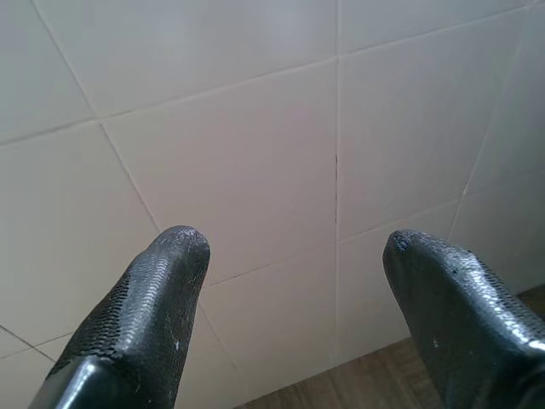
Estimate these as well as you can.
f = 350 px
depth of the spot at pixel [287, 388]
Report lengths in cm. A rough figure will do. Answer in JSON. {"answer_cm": 78}
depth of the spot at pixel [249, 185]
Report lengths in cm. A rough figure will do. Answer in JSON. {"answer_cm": 34}
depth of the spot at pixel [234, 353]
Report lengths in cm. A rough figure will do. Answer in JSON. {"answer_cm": 57}
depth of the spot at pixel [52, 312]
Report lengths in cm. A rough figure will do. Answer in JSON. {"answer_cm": 38}
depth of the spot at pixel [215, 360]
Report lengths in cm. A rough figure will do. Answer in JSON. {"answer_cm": 57}
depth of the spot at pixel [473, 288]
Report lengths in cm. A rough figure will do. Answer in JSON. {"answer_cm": 7}
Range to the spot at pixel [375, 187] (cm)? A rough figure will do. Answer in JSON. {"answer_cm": 40}
